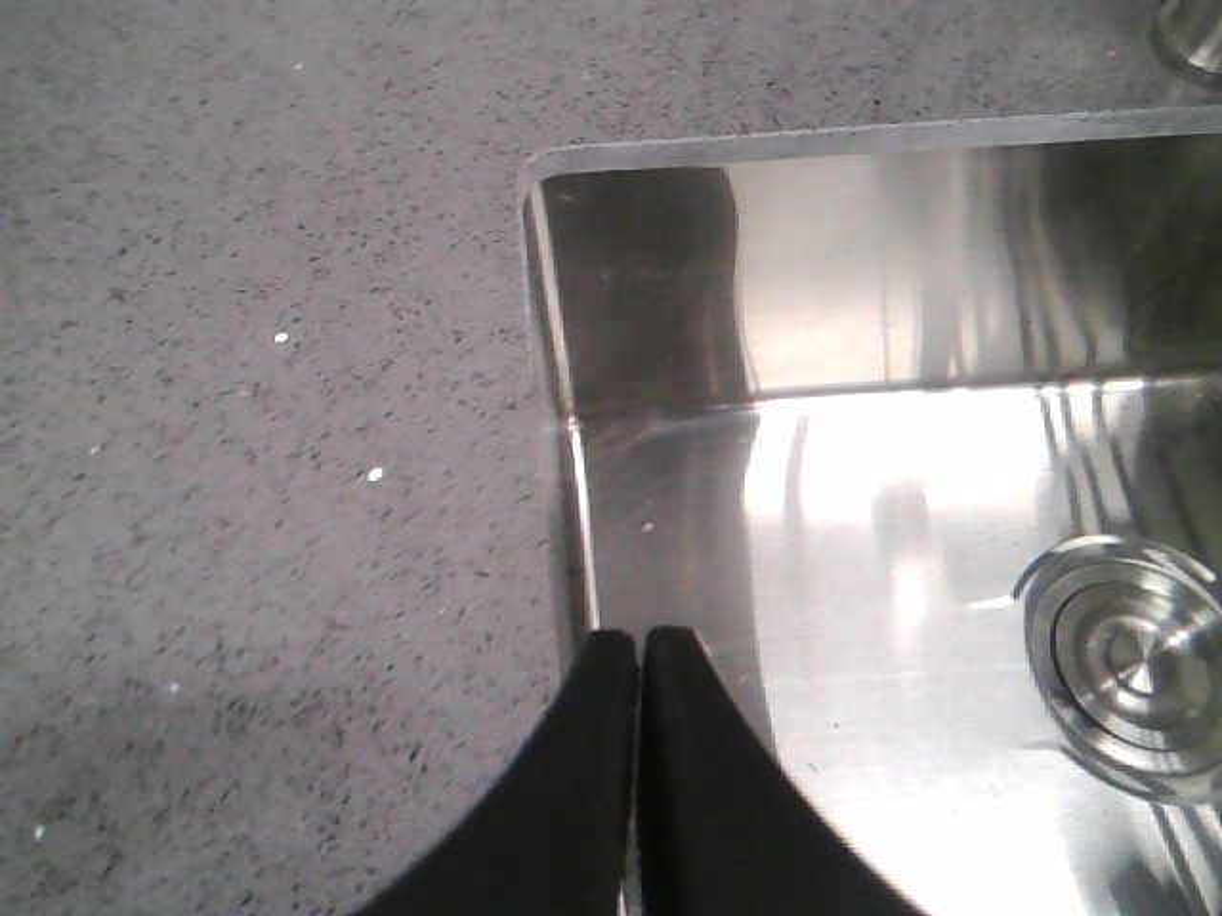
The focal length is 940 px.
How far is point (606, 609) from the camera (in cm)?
47.6
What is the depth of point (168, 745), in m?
0.256
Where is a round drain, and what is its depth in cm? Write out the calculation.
Position in the image: (1121, 611)
Opposite edges: (1118, 539), (1118, 785)
Size in the image = 785 - 539 = 246 px
Physical size ≈ 12.6 cm
Depth = focal length × physical size / size in the image = 940 × 12.6 / 246 = 48.1 cm
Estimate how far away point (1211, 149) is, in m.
0.390
